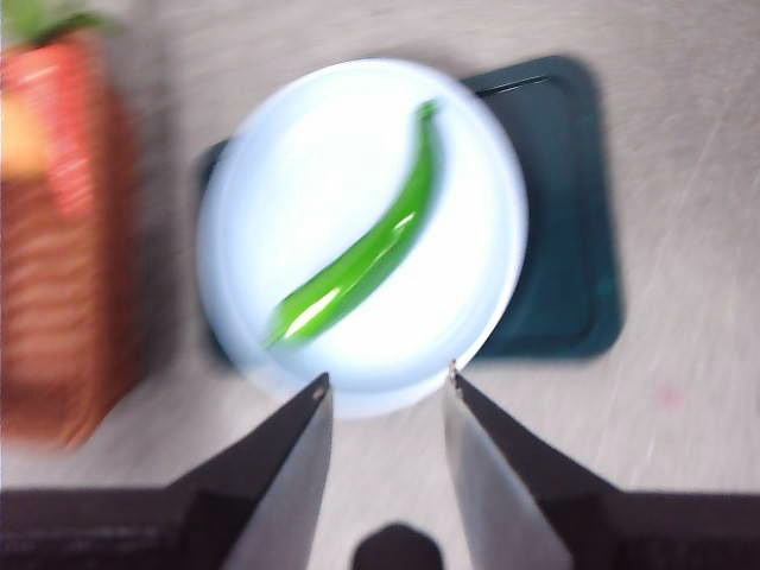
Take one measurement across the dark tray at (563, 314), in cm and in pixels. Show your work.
Physical size ≈ 15.6 cm
Opposite edges: (534, 61), (551, 356)
Apparent size = √((551 − 534)² + (356 − 61)²) = 295 px
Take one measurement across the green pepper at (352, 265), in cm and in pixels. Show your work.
Physical size ≈ 13.9 cm
Opposite edges: (296, 344), (436, 148)
Apparent size = √((436 − 296)² + (344 − 148)²) = 241 px
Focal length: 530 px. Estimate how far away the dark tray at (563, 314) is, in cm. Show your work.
Depth = focal length × physical size ÷ apparent size = 530 × 15.6 ÷ 295 = 28.0 cm
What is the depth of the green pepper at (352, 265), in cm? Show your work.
Depth = focal length × physical size ÷ apparent size = 530 × 13.9 ÷ 241 = 30.6 cm
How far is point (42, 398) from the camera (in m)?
0.41
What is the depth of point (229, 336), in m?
0.34
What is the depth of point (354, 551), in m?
0.32
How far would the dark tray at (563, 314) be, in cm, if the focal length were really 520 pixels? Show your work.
Depth = focal length × physical size ÷ apparent size = 520 × 15.6 ÷ 295 = 27.5 cm
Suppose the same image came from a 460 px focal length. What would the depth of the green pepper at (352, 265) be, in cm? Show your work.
Depth = focal length × physical size ÷ apparent size = 460 × 13.9 ÷ 241 = 26.5 cm
